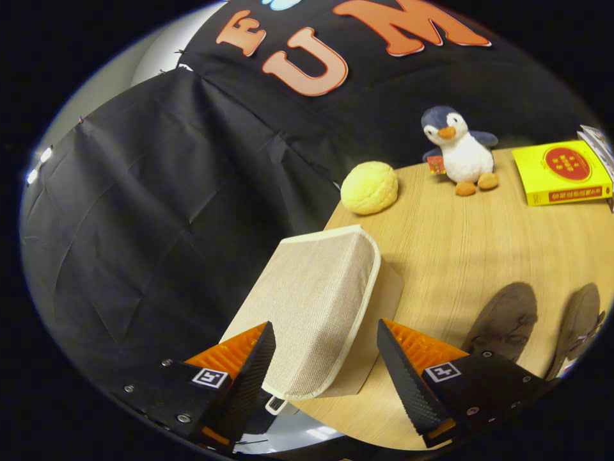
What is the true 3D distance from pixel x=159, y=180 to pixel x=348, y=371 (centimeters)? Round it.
about 89cm
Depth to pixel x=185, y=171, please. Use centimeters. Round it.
about 72cm
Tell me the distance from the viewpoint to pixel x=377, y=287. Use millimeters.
about 278mm
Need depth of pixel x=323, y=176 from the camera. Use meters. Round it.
about 1.02m
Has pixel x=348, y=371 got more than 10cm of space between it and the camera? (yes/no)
yes
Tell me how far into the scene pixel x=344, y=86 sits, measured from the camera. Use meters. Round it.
about 0.54m
